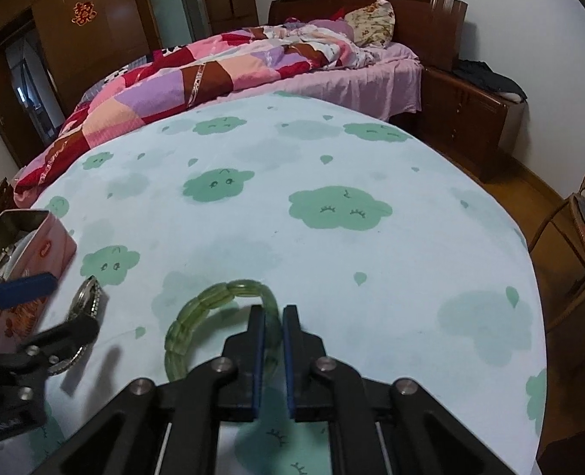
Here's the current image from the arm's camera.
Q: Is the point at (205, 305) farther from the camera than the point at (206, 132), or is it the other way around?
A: point at (206, 132)
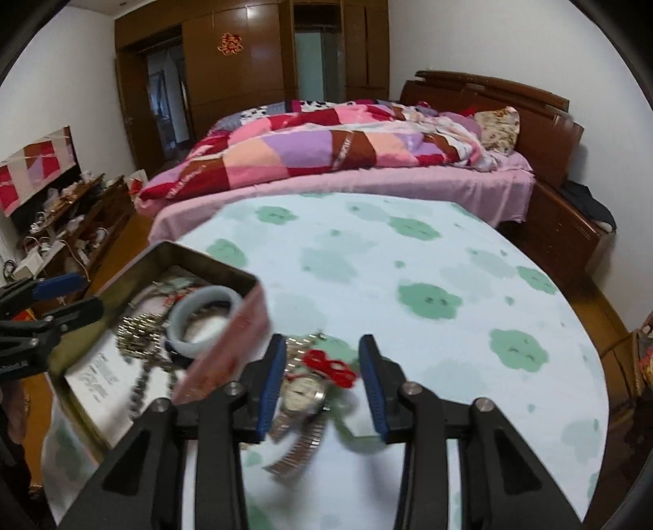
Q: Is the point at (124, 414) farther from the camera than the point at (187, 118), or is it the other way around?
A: point at (187, 118)
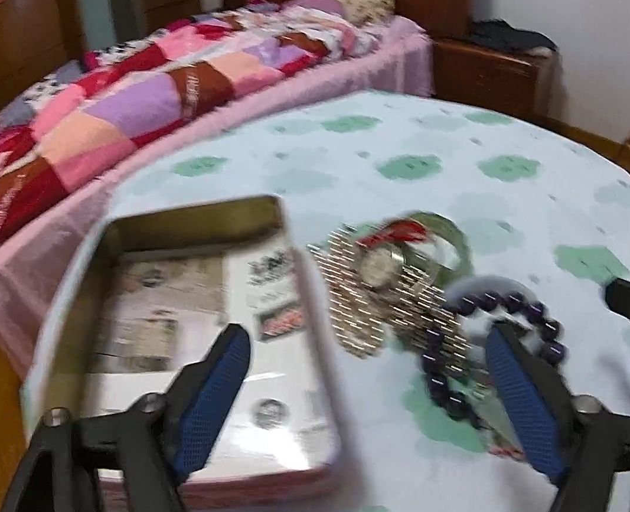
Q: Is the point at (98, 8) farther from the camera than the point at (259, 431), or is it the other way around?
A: point at (98, 8)
